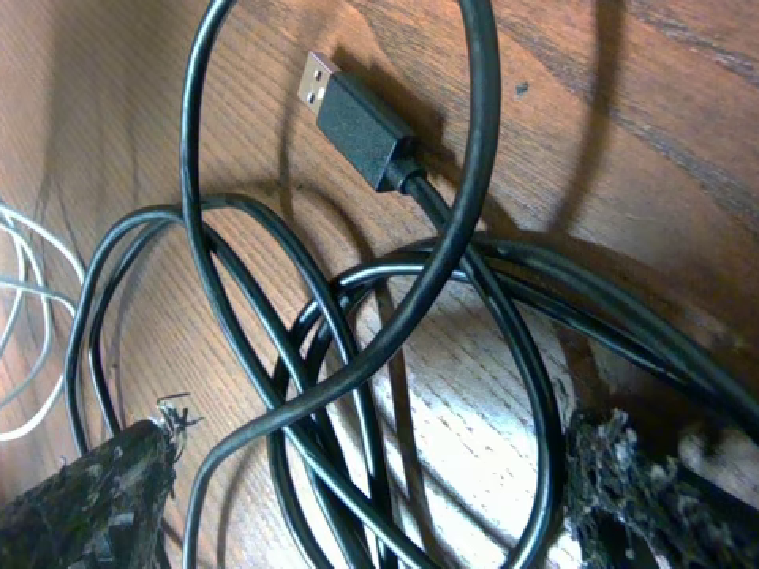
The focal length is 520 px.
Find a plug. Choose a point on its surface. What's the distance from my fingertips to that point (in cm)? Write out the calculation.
Where the fingertips would meet: pixel (353, 470), depth ≈ 9.5 cm
Plug: pixel (361, 125), depth ≈ 11.4 cm
Ahead = object depth − fingertip depth = 11.4 − 9.5 = 1.9 cm
Right of the fingertips ≈ 0.2 cm
Down from the fingertips ≈ -7.0 cm
Straight-line distance = √(ahead² + right² + down²) = √(1.9² + 0.2² + (-7.0)²) = 7.3 cm
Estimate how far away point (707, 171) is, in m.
0.080
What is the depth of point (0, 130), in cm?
29.0
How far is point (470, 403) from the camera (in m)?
0.111
